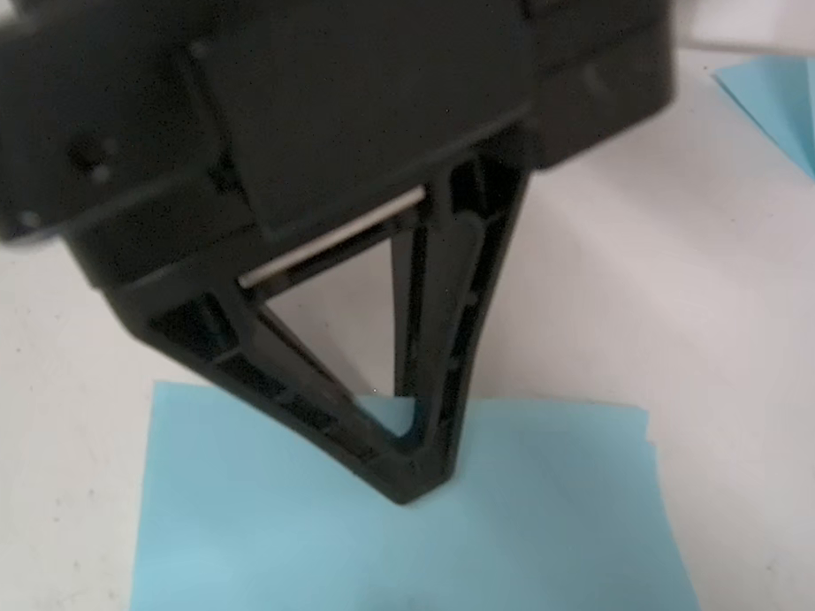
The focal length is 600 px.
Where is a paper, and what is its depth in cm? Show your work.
Location: (520, 580)
Opposite edges: (139, 536), (681, 560)
Size in the image = √((681 − 139)² + (560 − 536)²) = 543 px
Physical size ≈ 12.1 cm
Depth = focal length × physical size / size in the image = 600 × 12.1 / 543 = 13.4 cm
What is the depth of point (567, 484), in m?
0.142
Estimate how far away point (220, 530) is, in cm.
12.9
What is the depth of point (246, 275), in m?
0.079
